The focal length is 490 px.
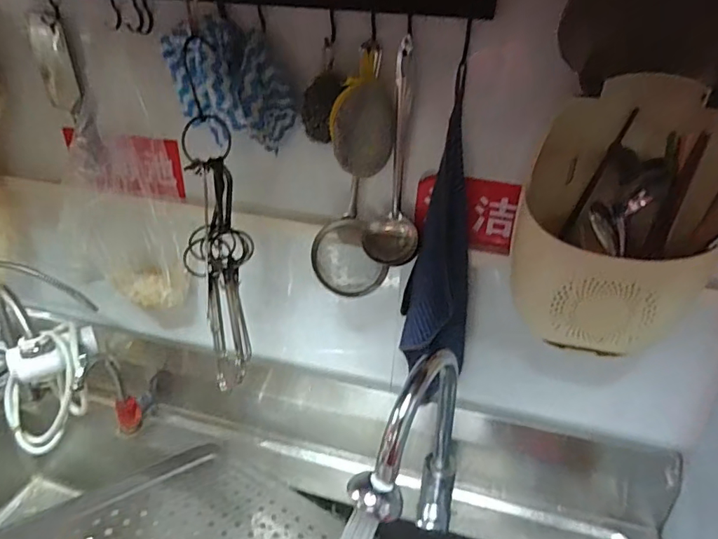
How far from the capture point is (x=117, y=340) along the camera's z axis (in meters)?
0.866

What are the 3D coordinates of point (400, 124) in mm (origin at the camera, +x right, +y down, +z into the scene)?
(46, -163, 545)

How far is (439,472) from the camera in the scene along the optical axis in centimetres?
65.0

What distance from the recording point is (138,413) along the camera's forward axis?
0.786 metres

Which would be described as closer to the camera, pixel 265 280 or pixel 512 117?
pixel 512 117

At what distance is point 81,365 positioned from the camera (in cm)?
68.0

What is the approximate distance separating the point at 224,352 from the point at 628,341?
49.0 centimetres

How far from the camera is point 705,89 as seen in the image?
0.434 m

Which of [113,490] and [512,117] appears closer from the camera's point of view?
[512,117]

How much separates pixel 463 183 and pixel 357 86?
0.160m

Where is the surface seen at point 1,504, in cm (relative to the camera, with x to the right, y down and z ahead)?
(-61.9, 40.7, 84.0)

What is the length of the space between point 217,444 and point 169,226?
36.1 cm

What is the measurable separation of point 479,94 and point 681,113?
7.49 inches

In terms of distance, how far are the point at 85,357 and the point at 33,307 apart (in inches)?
8.48

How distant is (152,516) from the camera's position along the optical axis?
57.8 centimetres

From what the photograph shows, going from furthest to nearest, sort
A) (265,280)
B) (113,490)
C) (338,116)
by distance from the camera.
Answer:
1. (265,280)
2. (113,490)
3. (338,116)

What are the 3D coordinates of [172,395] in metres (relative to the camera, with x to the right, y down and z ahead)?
(-0.315, 0.213, 0.820)

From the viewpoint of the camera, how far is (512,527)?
2.271ft

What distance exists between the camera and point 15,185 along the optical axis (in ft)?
2.435

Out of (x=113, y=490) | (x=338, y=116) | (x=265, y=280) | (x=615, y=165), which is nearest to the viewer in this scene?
(x=615, y=165)

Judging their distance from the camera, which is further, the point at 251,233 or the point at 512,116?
the point at 251,233

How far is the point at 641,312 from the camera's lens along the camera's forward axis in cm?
49.0

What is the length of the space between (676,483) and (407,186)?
517 mm
